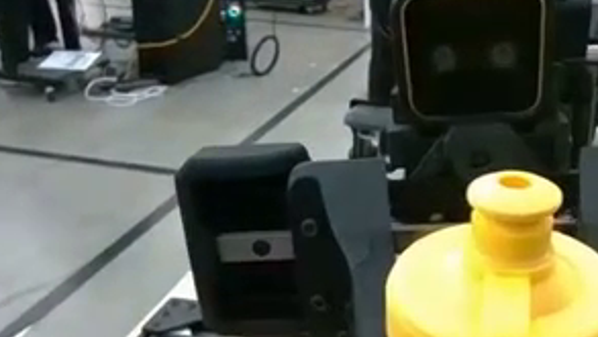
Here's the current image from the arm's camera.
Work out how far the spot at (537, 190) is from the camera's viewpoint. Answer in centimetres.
11.3
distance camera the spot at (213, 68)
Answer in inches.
193.0
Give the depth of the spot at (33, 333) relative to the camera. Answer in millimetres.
2182
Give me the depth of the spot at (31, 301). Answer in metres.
2.355
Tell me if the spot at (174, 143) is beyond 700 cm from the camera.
No
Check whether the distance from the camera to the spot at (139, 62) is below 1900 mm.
No
